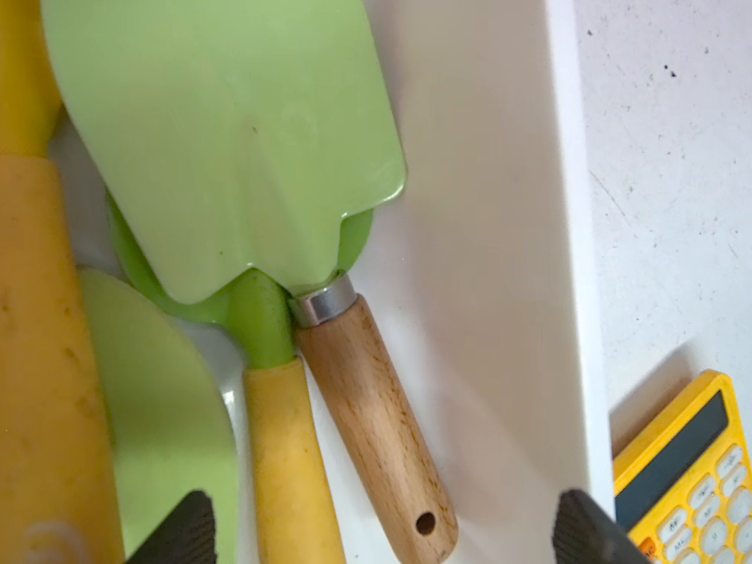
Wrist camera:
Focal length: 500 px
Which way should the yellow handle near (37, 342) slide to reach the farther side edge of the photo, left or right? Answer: right
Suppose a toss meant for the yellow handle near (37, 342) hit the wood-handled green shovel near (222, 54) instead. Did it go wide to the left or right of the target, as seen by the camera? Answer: right
